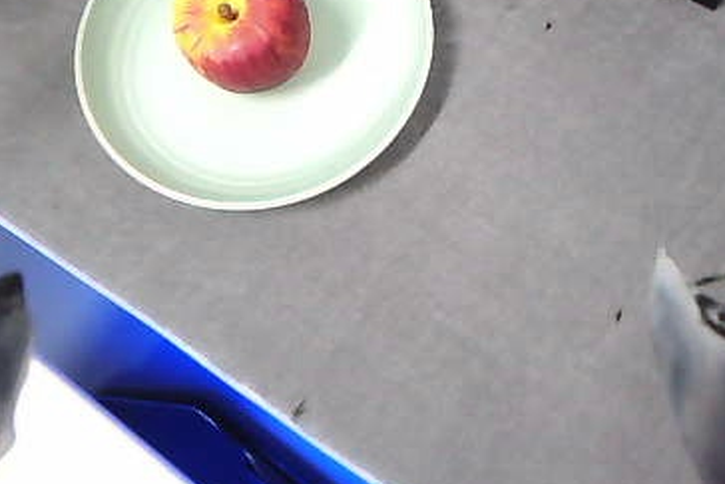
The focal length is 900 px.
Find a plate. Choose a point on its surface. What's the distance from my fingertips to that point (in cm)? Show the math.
Where the fingertips would meet: at (349, 299), depth ≈ 13.4 cm
Plate: at (212, 148), depth ≈ 48.8 cm
Forward = object depth - fingertip depth = 48.8 - 13.4 = 35.4 cm
Right of the fingertips ≈ -7.5 cm
Down from the fingertips ≈ -1.4 cm
Total distance = sqrt(forward^2 + right^2 + down^2) = sqrt(35.4^2 + (-7.5)^2 + (-1.4)^2) = 36.2 cm
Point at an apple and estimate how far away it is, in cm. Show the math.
Location: (243, 28)
Edges: (174, 22), (309, 22)
Size in the image = 309 - 174 = 135 px
Real size ≈ 6.9 cm
Depth = focal length * real size / size in the image = 900 * 6.9 / 135 = 46.0 cm
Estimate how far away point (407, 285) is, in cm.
45.6
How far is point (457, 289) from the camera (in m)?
0.453
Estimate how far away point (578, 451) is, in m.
0.419
